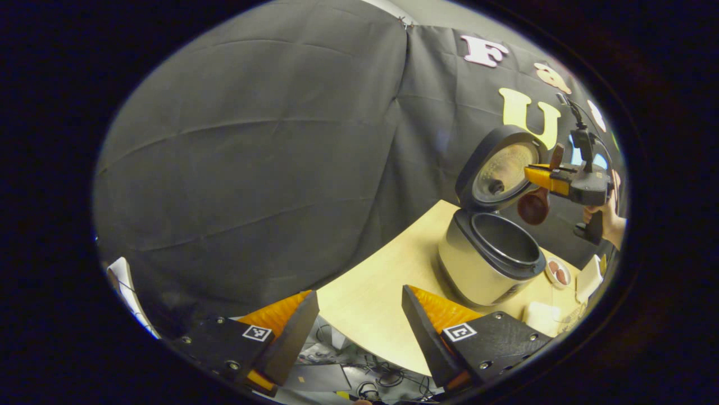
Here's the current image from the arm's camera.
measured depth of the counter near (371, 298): 33.0 cm
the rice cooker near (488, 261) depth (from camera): 25.0 cm
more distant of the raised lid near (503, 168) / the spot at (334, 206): The spot at (334, 206)
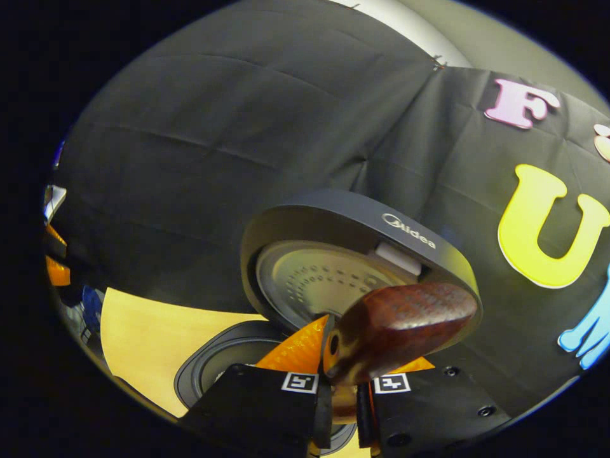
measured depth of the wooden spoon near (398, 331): 4.0 cm
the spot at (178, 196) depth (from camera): 62.9 cm
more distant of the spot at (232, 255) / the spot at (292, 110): The spot at (232, 255)
